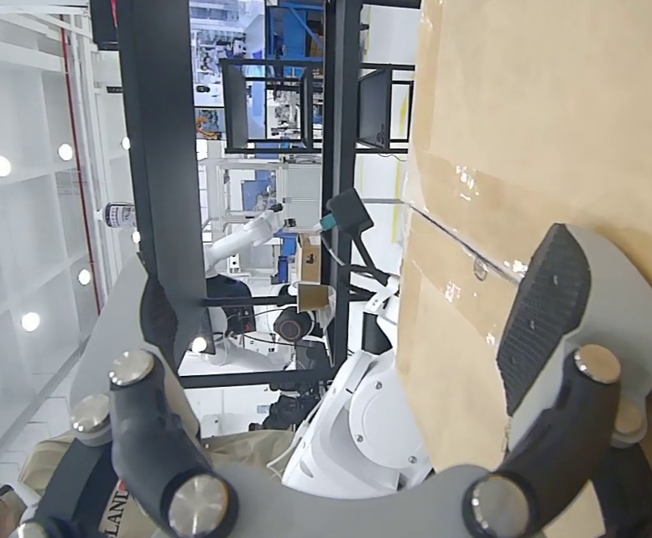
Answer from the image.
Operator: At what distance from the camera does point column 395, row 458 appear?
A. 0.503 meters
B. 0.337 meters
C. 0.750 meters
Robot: B
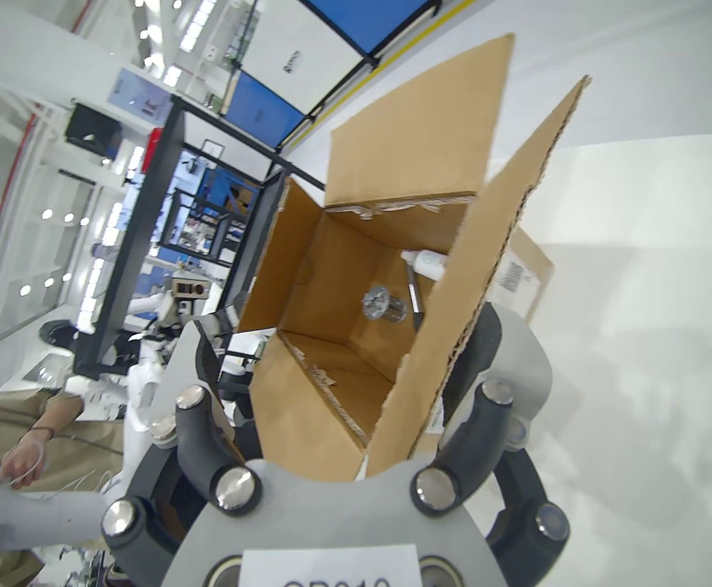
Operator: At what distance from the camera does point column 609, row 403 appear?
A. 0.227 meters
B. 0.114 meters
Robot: A
